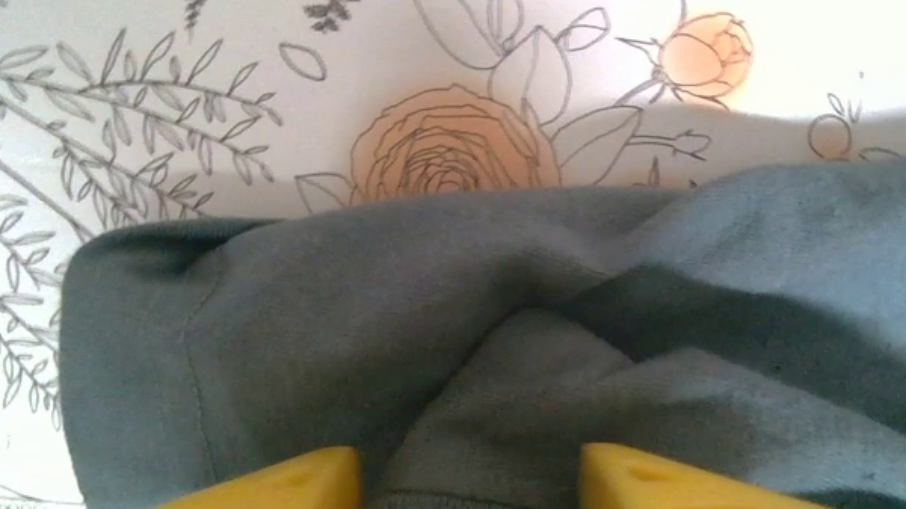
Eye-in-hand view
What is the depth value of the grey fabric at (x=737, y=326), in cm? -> 10.2
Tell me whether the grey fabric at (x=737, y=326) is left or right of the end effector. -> right
